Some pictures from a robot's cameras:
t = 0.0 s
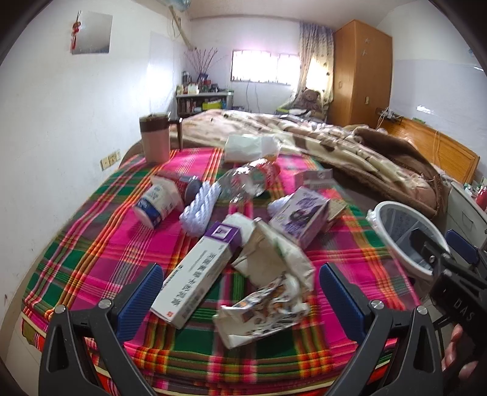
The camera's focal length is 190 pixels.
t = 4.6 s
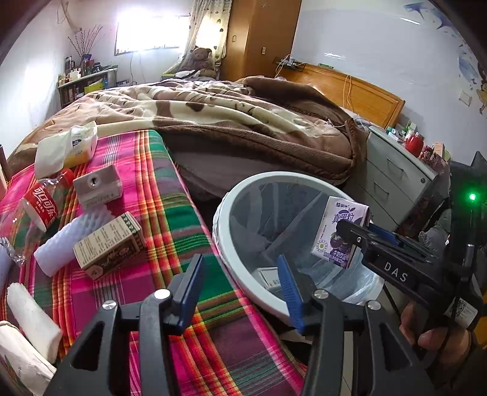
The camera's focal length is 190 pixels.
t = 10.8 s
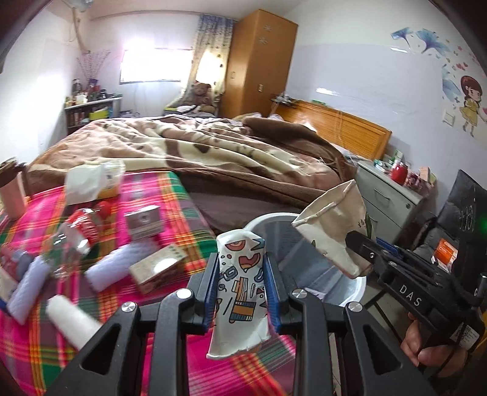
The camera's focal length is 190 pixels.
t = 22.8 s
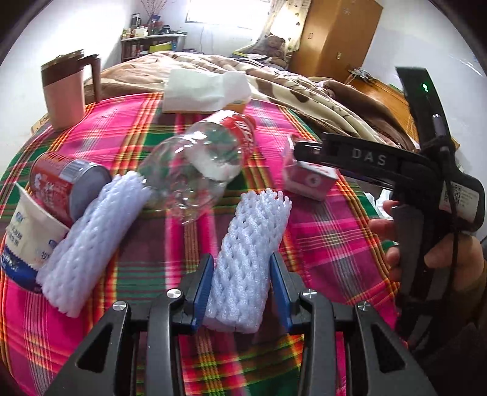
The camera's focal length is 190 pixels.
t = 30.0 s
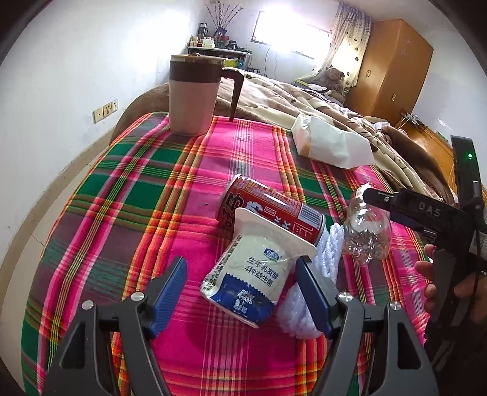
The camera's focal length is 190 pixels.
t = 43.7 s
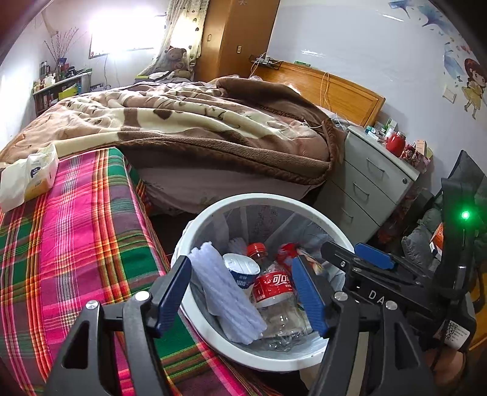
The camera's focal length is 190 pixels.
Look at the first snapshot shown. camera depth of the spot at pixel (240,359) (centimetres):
12.3
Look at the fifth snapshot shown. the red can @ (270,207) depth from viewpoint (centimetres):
14.0
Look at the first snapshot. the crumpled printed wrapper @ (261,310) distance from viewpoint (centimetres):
14.7
